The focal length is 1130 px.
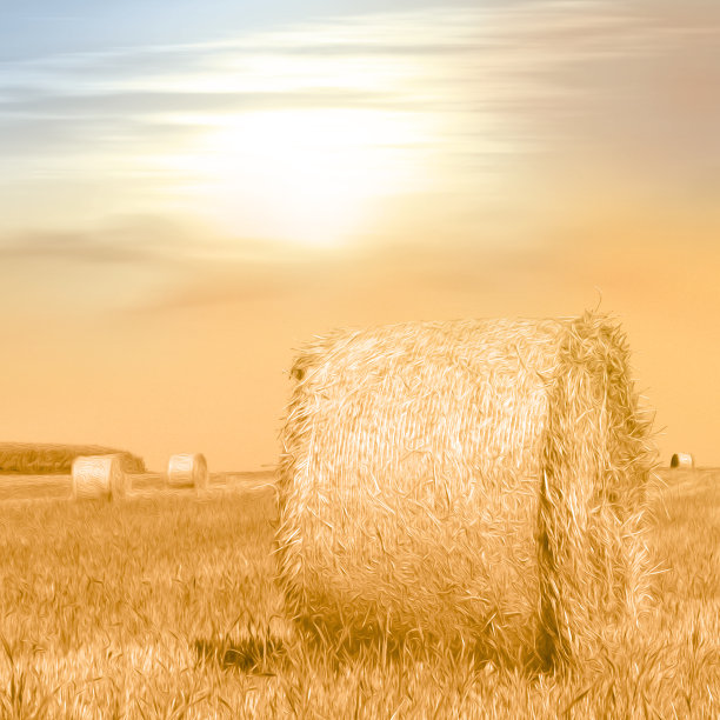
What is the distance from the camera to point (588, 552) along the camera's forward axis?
6.66 metres

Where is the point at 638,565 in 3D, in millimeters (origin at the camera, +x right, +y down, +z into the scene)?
(1889, 1394, 7641)

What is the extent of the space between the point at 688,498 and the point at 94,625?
15.4 meters

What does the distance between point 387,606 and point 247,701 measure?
1453mm

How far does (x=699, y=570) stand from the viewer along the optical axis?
9766 millimetres

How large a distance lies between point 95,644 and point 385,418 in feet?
6.84

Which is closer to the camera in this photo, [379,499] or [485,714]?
[485,714]

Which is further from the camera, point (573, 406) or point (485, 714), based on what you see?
point (573, 406)

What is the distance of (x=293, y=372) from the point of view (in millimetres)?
7023

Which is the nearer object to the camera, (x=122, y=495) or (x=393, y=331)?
(x=393, y=331)

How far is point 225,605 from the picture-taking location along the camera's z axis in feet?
25.1

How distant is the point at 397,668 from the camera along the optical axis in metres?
5.73

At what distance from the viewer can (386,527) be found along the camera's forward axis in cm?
617

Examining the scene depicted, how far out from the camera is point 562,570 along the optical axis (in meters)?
6.08

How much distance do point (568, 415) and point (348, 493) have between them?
1.32 m

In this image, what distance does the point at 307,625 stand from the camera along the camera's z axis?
21.4 ft

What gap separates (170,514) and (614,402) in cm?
909

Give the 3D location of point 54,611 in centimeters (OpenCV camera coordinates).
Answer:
(-198, 163, 729)

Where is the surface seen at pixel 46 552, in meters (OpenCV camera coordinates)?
(-3.04, 1.86, 10.90)

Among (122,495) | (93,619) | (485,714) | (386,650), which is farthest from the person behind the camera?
(122,495)

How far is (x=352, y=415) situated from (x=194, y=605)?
1.98m

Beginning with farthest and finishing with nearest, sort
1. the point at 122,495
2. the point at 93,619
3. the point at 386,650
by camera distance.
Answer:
the point at 122,495 → the point at 93,619 → the point at 386,650

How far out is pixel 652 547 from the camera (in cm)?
1041
